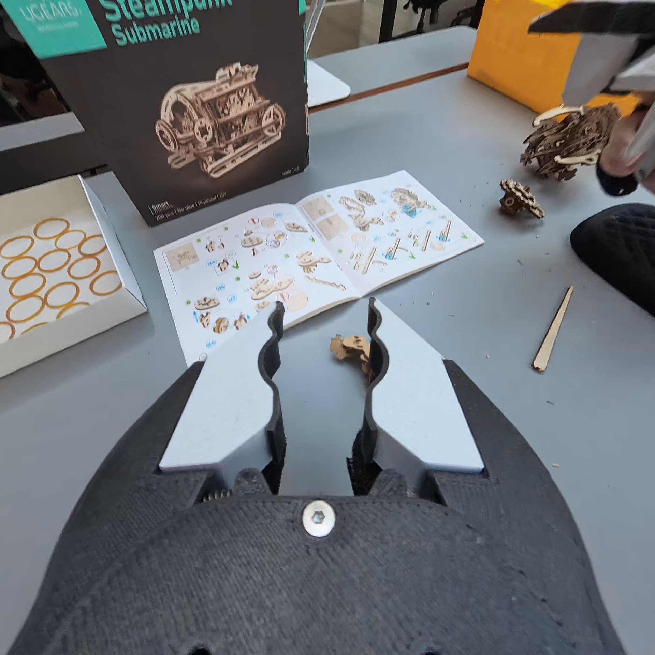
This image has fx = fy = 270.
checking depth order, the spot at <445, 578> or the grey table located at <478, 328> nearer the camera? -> spot at <445, 578>
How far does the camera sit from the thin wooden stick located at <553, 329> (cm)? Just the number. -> 23.3
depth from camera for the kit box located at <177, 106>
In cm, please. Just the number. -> 22.4
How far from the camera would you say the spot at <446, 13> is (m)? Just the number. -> 2.811
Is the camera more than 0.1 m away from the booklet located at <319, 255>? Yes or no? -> Yes
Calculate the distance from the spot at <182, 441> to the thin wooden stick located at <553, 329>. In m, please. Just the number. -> 0.283
